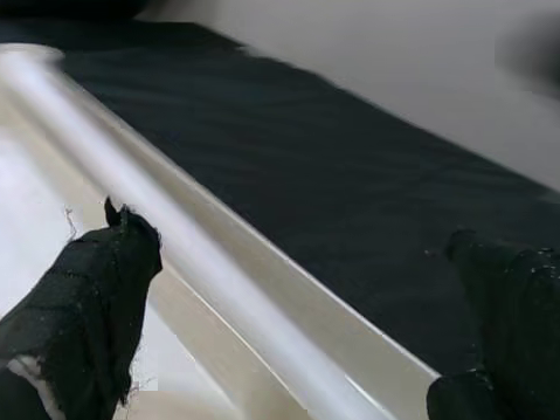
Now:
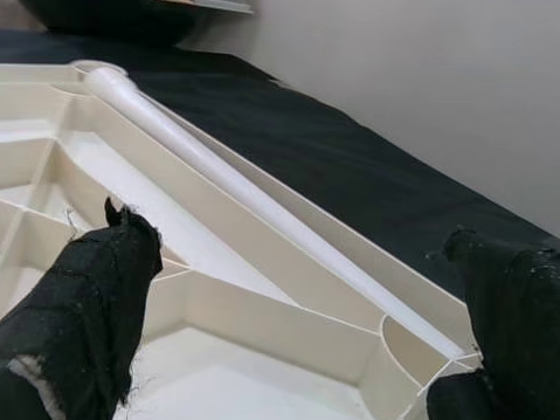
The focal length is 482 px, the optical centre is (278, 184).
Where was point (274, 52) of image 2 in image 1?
[240, 15]
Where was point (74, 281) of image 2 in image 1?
on the gripper
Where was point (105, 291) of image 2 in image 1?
on the gripper
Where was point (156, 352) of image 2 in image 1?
hidden
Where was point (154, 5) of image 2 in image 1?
out of view
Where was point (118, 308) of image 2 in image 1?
on the gripper
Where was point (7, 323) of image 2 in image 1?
on the gripper
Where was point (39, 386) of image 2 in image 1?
on the gripper
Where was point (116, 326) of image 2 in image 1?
on the gripper
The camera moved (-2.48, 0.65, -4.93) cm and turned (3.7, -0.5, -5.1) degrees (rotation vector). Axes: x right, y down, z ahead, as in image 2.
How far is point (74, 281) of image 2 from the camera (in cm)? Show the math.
Match in image 1: it moves with the camera, so can't triangulate
Depth ≈ 7.1 cm
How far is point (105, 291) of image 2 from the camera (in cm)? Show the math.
Match in image 1: it moves with the camera, so can't triangulate
Depth ≈ 7.4 cm
